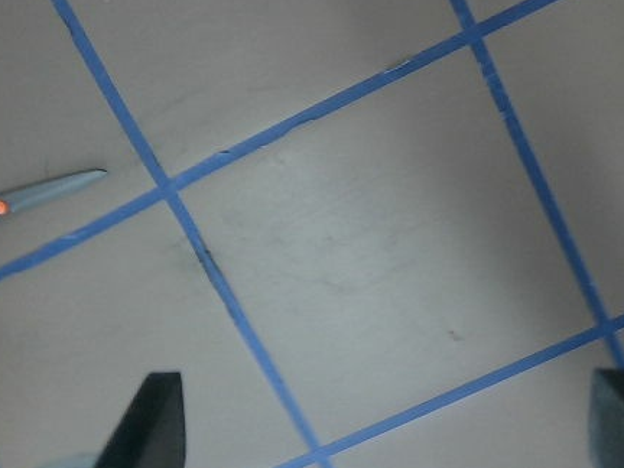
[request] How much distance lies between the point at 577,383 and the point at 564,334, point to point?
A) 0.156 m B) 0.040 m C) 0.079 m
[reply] B
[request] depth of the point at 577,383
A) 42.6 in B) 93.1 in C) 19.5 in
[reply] C
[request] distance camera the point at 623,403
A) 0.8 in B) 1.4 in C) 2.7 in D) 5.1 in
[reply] D
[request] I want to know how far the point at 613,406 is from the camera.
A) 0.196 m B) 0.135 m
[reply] B
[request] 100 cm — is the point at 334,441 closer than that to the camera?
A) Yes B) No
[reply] A
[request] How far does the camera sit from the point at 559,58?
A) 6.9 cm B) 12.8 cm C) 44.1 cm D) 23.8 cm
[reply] C
